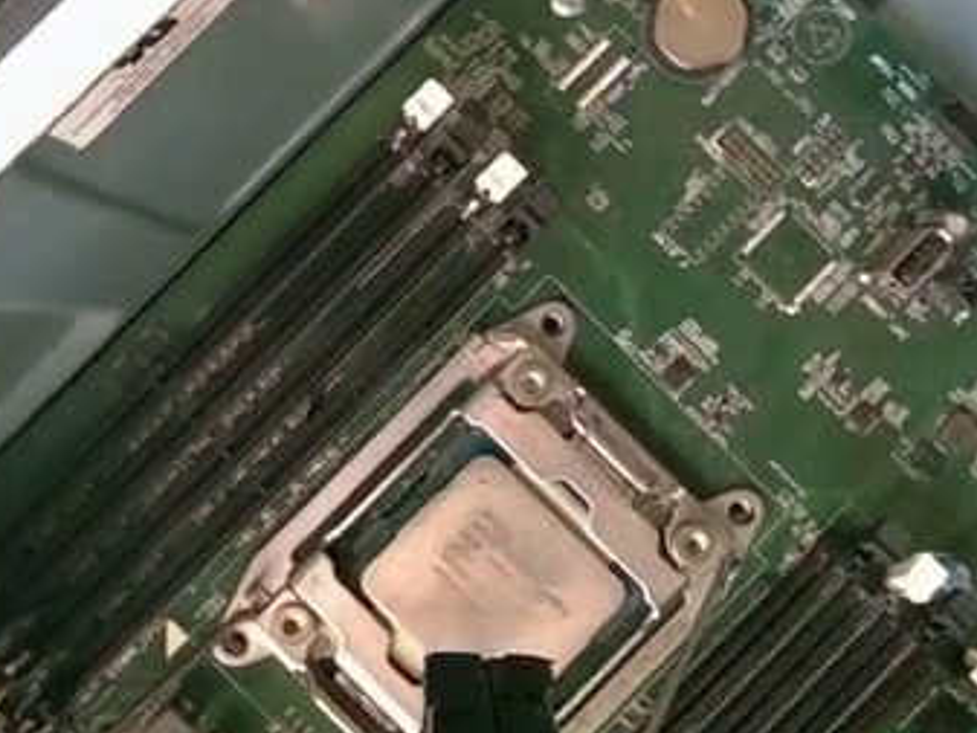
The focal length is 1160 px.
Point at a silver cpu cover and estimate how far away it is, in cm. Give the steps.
Position in the image: (502, 520)
Opposite edges: (343, 722), (630, 435)
Apparent span = sqrt((630 - 343)^2 + (722 - 435)^2) = 406 px
True span ≈ 8.3 cm
Depth = focal length * true span / apparent span = 1160 * 8.3 / 406 = 23.7 cm
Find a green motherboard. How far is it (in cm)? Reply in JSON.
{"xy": [839, 311], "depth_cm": 24.4}
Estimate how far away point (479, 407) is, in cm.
23.5
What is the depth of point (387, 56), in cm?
24.1
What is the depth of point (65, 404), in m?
0.241
